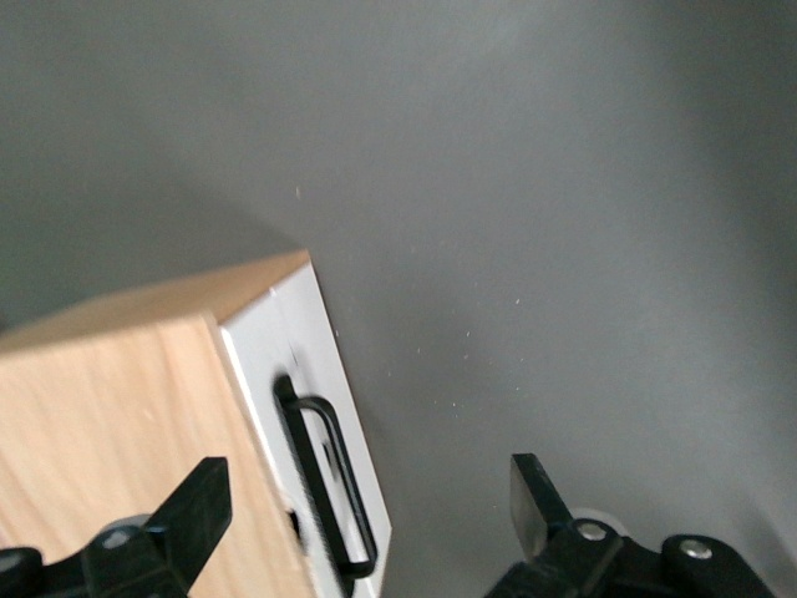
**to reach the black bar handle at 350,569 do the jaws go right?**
No.

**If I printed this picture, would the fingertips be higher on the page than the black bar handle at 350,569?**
Yes.

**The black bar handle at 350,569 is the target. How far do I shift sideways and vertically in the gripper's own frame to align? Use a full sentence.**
To line the gripper up with the black bar handle at 350,569 in its own frame, it should move 3.1 cm to the left and 16.6 cm down.

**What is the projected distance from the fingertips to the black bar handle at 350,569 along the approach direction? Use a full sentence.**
The approach-axis offset between the TCP and the black bar handle at 350,569 is 20.2 cm.

